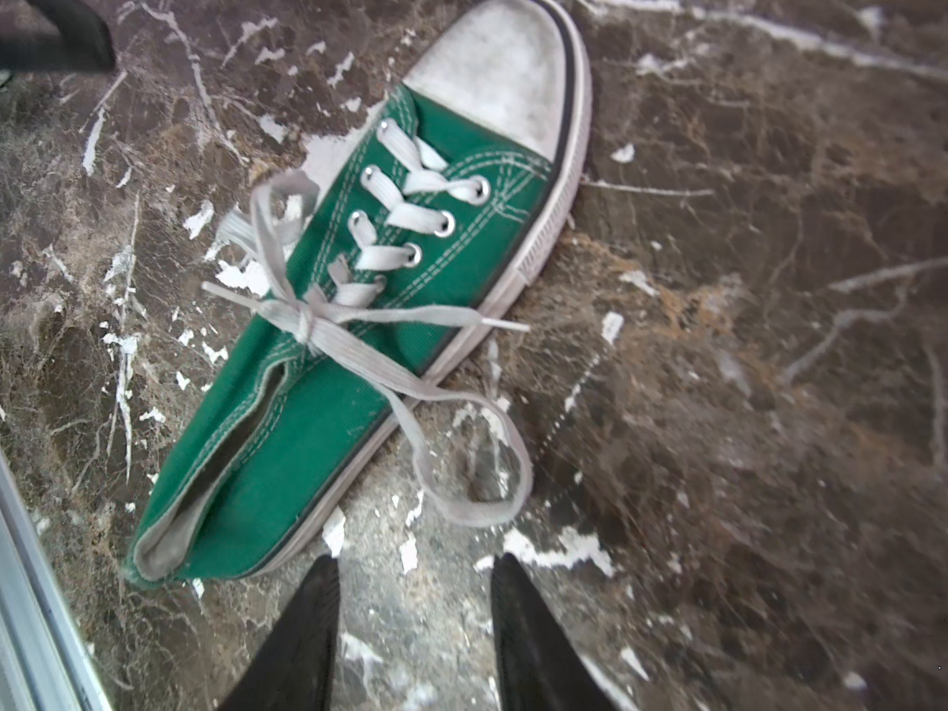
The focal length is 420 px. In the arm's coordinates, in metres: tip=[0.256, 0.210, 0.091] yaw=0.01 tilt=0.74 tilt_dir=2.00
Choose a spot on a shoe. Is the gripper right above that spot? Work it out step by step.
Shoe: pixel (429, 235)
Where the gripper would land: (480, 511)
Gap right in the picture ≈ -0.010 m
Gap up in the picture ≈ 0.100 m
Picture right, in the arm's axes = (cos(yaw), sin(yaw)) = (cos(0.01), sin(0.01)) = (1.000, 0.010)
Picture up, in the arm's axes = (-sin(yaw), cos(yaw)) = (-0.010, 1.000)
Move = gap right · picture right + gap up · picture up = -0.010 · (1.000, 0.010) + 0.100 · (-0.010, 1.000) = (-0.011, 0.100) m
Goal = tip + move = (0.256, 0.210) + (-0.011, 0.100) = (0.245, 0.310) m
Length of the move = √((-0.011)² + 0.100²) = 0.101 m
Lined up (within 0.02 m)? 0.101 ≥ 0.02, so no
